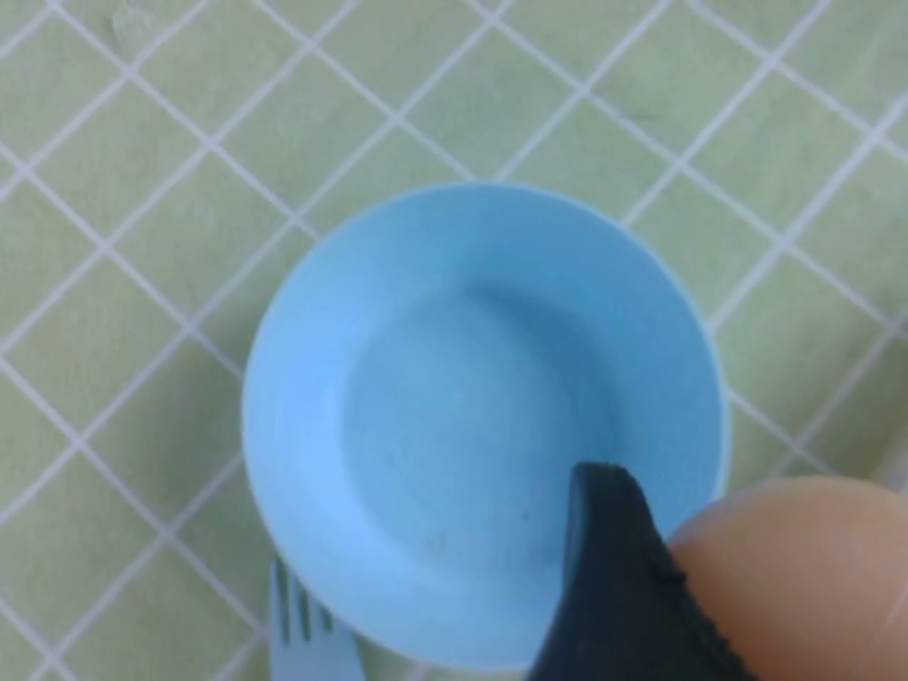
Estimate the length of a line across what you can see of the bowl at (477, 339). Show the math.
Physical size ~ 12.5 cm
Opposite edges: (294, 571), (648, 252)
Size in the image = sqrt((648 - 294)**2 + (571 - 252)**2) = 477 px
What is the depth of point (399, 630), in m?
0.220
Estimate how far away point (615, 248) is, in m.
0.240
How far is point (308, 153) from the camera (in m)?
0.293
